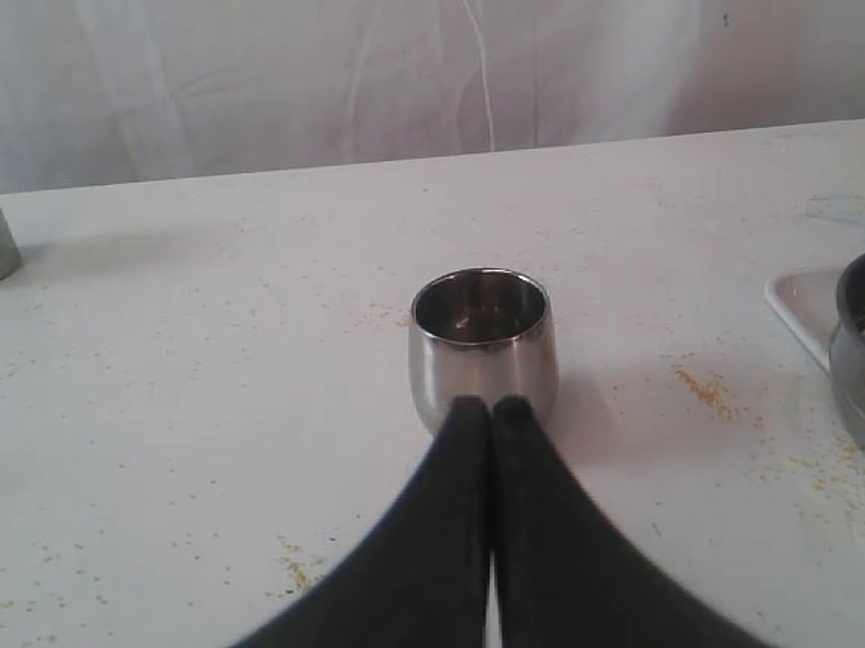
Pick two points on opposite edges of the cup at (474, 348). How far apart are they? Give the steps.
True size ≈ 6.7 cm
Endpoints: (409, 355), (553, 341)
Apparent size = √((553 − 409)² + (355 − 341)²) = 145 px
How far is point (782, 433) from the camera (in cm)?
37.1
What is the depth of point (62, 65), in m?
0.733
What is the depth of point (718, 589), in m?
0.294
